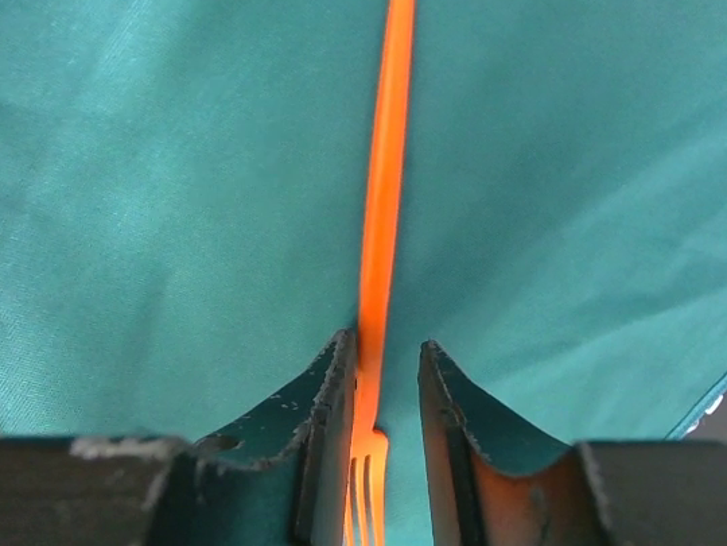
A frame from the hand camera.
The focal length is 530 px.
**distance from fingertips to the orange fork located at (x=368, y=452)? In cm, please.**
Something like 4.4cm.

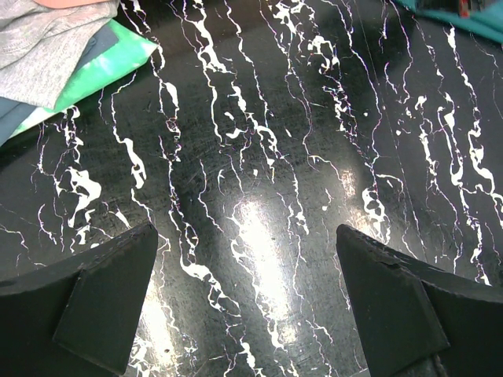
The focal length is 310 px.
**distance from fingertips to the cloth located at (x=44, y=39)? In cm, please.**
Something like 25.4cm.

